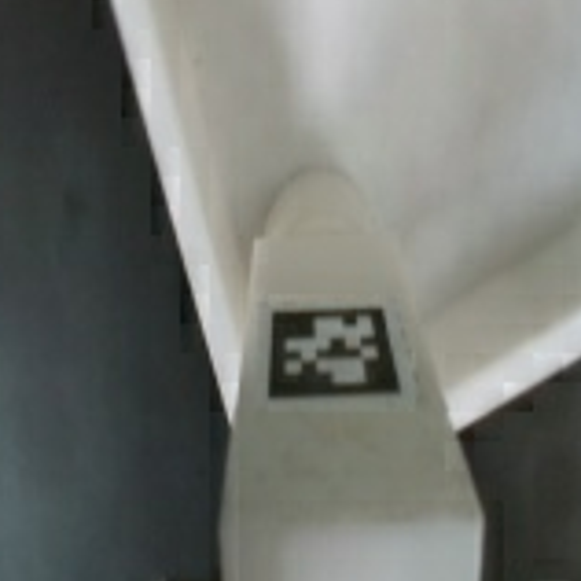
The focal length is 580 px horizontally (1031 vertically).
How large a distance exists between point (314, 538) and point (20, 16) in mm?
122

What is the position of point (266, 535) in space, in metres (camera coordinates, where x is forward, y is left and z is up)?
(0.063, 0.003, -0.015)

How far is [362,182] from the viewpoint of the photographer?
0.156 metres

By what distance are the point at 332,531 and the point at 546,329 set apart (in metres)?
0.095

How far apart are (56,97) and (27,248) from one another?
0.025 m

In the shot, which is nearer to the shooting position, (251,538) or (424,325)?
(251,538)

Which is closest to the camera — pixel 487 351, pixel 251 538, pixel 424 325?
pixel 251 538

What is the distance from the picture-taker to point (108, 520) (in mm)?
178

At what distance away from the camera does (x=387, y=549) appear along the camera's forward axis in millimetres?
63

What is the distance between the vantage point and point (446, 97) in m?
0.152

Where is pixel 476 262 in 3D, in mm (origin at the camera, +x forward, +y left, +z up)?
(162, -52, 4)

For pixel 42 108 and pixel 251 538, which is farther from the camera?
pixel 42 108

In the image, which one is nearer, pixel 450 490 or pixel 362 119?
pixel 450 490

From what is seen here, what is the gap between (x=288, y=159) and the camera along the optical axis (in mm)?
155

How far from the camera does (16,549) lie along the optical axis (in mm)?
179

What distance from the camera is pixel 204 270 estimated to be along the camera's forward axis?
13.0 cm

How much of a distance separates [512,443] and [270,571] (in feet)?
0.435

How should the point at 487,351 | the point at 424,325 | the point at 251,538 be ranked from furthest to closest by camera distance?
the point at 424,325
the point at 487,351
the point at 251,538

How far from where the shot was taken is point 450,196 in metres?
0.158

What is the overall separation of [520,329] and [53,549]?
14.0 cm

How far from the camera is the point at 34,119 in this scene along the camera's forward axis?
0.152 m

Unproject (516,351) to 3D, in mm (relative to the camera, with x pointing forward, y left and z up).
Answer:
(138, -54, -8)

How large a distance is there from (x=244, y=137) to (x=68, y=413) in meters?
0.070
